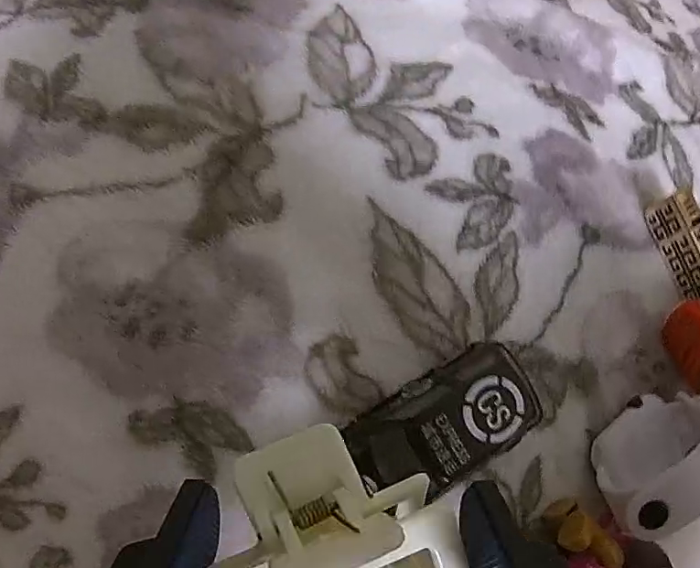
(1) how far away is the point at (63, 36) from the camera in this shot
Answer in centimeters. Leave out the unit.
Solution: 17.9
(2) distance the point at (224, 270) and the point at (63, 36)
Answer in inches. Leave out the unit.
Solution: 4.6
